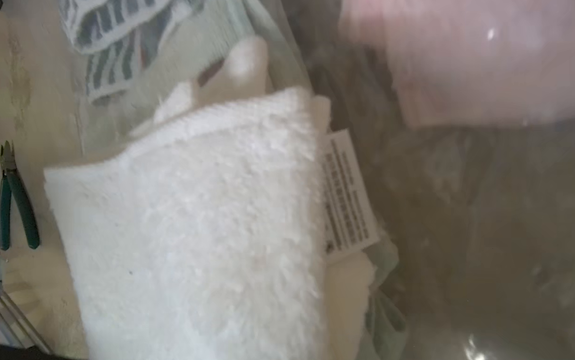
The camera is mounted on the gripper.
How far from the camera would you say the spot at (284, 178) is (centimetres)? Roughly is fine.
Around 8 cm
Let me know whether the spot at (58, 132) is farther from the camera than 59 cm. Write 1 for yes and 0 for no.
0
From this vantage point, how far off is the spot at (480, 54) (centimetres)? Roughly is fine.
Around 11 cm
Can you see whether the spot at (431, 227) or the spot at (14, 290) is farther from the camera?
The spot at (14, 290)
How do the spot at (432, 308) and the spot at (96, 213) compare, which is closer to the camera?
The spot at (432, 308)
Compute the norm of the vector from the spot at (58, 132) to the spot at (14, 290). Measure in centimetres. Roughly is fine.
Around 31 cm
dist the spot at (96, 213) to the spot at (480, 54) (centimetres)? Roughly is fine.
Around 16 cm
